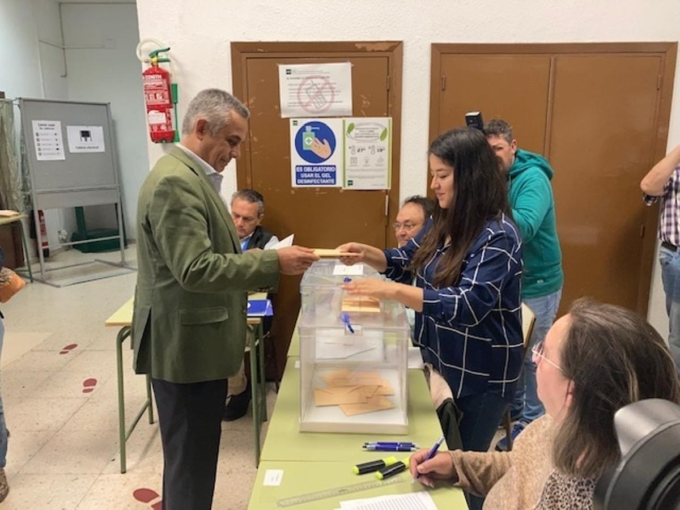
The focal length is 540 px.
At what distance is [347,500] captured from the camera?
3.81ft

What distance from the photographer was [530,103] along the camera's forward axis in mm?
2992

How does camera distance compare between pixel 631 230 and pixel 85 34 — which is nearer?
pixel 631 230

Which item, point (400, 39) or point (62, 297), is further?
point (62, 297)

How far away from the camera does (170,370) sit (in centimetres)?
160

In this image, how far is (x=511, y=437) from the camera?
252 cm

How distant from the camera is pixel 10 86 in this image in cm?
593

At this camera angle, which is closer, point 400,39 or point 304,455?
point 304,455

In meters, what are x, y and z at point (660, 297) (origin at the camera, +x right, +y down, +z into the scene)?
(1.88, 0.25, 3.15)

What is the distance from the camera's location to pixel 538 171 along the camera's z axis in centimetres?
242

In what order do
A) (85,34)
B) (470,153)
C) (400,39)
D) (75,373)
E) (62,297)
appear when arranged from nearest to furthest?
(470,153), (400,39), (75,373), (62,297), (85,34)

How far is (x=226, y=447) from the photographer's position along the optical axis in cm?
270

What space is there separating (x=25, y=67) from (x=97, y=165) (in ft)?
4.67

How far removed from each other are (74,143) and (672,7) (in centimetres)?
558

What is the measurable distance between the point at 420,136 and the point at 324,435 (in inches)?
81.3

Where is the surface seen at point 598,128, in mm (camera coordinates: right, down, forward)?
(1446, -710, 3016)

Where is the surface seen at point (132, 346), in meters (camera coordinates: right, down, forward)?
(-0.67, 0.29, 1.72)

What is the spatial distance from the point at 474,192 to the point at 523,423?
1.60 meters

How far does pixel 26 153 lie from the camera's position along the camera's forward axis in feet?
17.8

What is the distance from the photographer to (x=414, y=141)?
10.1ft

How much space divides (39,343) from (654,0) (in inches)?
178

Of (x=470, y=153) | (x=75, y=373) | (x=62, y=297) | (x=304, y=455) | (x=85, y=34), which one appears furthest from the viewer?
(x=85, y=34)

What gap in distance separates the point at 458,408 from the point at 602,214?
1975mm
